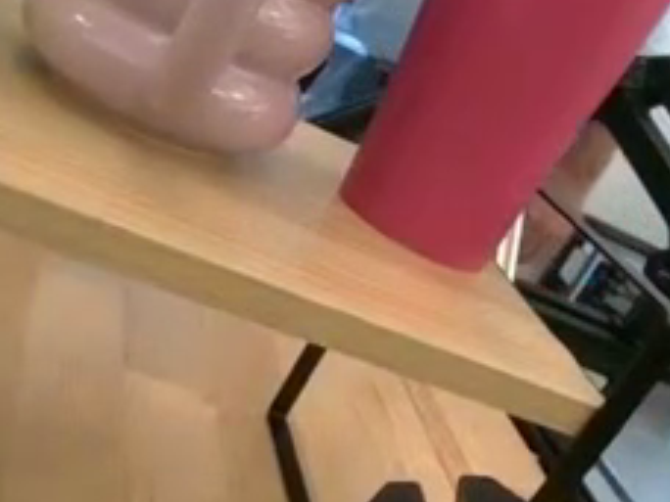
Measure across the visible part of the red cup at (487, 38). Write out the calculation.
True size ~ 6.4 cm
Edge pixels: (423, 6), (601, 95)
Apparent size = sqrt((601 - 423)**2 + (95 - 6)**2) = 199 px
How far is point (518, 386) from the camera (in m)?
0.261
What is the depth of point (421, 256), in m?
0.316
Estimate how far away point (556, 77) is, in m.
0.293
